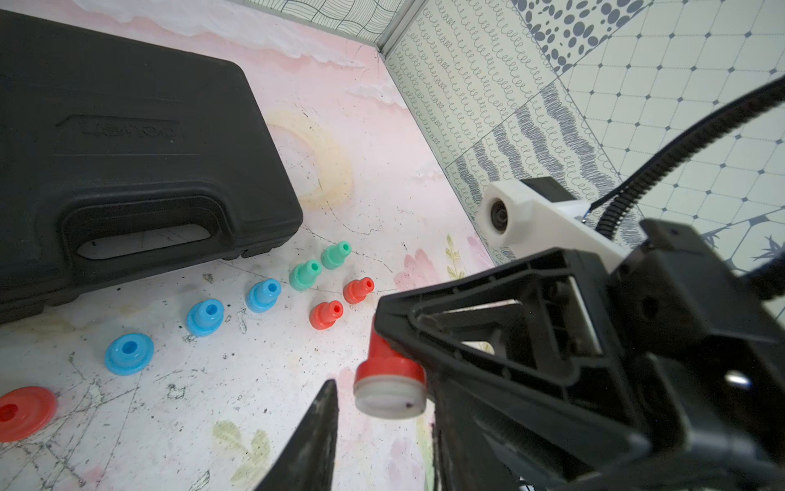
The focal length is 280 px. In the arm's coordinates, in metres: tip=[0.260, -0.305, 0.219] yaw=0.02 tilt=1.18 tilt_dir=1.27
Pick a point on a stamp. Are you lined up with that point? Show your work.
Stamp: at (391, 383)
Going straight down, the gripper lands at: (387, 394)
Error right in the picture ~ -0.002 m
Error up in the picture ~ 0.003 m
Picture right, in the arm's axes = (cos(yaw), sin(yaw)) = (cos(0.02), sin(0.02)) = (1.000, 0.020)
Picture up, in the arm's axes = (-sin(yaw), cos(yaw)) = (-0.020, 1.000)
Move = error right * picture right + error up * picture up = -0.002 * (1.000, 0.020) + 0.003 * (-0.020, 1.000) = (-0.002, 0.003) m
Goal = tip + move = (0.260, -0.305) + (-0.002, 0.003) = (0.258, -0.302) m
Distance to move = sqrt((-0.002)**2 + 0.003**2) = 0.004 m
Lined up (within 0.02 m)? 0.004 < 0.02, so yes
